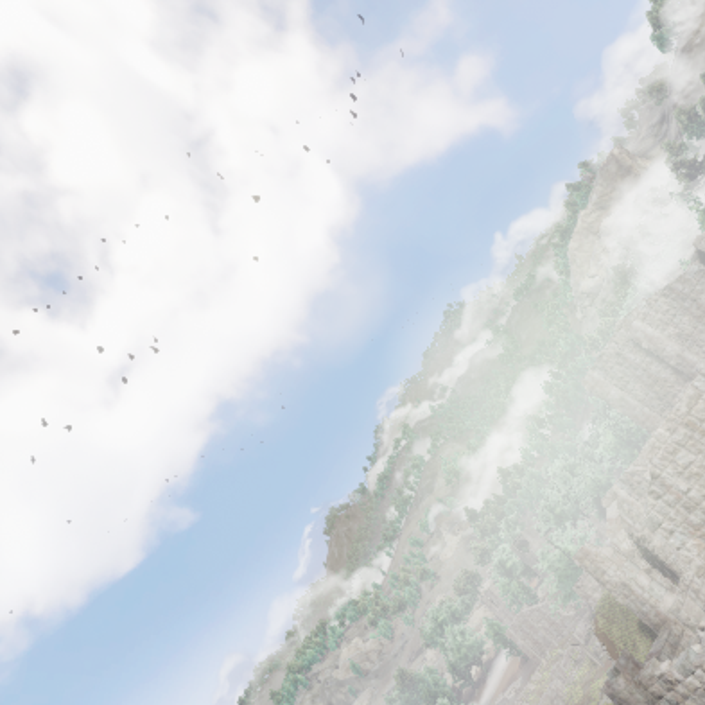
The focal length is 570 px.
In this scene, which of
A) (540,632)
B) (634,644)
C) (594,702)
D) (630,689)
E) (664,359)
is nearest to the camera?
(630,689)

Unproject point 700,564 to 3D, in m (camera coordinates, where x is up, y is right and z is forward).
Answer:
(-6.99, 11.71, 18.68)

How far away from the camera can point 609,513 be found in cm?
3002

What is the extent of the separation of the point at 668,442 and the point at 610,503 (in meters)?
13.5

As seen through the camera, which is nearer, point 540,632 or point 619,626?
point 619,626

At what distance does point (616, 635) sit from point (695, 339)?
1836cm

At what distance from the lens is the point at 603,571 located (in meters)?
26.4

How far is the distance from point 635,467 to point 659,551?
426 cm

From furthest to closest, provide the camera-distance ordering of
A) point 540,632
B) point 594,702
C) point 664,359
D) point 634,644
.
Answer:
point 540,632 > point 594,702 > point 664,359 > point 634,644

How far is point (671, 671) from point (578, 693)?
3805cm

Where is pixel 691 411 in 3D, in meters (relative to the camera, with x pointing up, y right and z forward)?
(-1.83, 10.89, 17.59)

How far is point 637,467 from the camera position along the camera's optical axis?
30.1 meters

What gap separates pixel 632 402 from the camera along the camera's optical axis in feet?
126

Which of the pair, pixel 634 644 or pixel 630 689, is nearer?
pixel 630 689

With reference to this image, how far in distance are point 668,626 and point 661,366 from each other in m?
17.7

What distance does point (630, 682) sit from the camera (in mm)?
21672

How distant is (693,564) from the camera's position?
18.8 metres

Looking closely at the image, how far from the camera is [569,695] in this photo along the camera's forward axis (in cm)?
5509

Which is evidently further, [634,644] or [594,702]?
[594,702]

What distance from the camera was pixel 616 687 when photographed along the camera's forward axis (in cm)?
2205

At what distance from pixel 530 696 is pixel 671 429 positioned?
71727mm

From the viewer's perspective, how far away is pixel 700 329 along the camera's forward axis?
34446 millimetres

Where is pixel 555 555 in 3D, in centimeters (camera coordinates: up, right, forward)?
(-2314, 2387, 6588)
